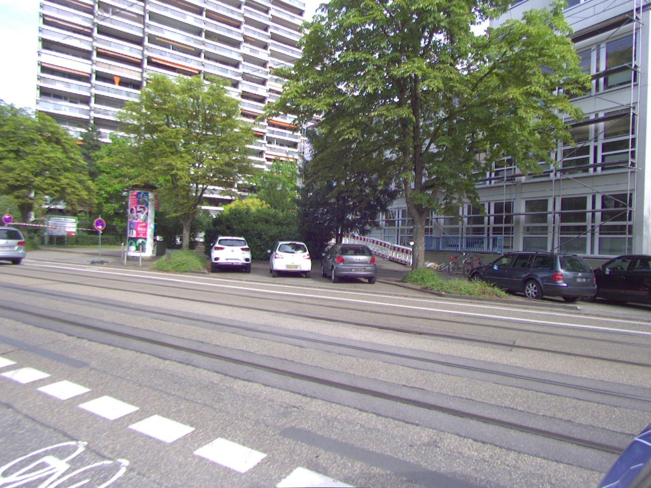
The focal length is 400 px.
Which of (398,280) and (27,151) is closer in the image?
(398,280)

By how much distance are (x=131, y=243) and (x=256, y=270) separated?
773 cm

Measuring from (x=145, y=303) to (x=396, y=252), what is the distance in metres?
19.8

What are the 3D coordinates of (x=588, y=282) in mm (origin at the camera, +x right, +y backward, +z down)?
(7499, -11556, 1055)

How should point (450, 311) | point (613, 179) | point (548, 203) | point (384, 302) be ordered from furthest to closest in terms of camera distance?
point (548, 203) → point (613, 179) → point (384, 302) → point (450, 311)

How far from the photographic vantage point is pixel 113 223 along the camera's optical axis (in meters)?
41.7

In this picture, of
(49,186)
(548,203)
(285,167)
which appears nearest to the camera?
(548,203)

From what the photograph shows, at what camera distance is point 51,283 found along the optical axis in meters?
12.0

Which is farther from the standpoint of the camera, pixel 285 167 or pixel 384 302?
pixel 285 167

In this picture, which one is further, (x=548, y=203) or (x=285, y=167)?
(x=285, y=167)

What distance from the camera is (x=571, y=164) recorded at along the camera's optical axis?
69.5 feet

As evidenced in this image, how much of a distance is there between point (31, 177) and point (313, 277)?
23755 millimetres

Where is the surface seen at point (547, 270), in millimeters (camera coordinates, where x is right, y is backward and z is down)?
(6493, -11828, 737)

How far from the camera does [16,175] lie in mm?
27790

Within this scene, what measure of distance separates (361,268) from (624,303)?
846cm

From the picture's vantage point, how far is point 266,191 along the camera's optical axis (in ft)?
162

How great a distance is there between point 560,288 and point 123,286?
1256 cm

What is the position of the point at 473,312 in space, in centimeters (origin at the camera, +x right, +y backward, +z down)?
(341, -934, 152)

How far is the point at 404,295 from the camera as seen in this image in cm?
1248

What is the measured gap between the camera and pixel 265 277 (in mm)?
16749

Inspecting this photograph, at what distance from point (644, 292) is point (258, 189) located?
50.5 meters

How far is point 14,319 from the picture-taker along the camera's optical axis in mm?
6791

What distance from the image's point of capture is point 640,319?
9418 millimetres
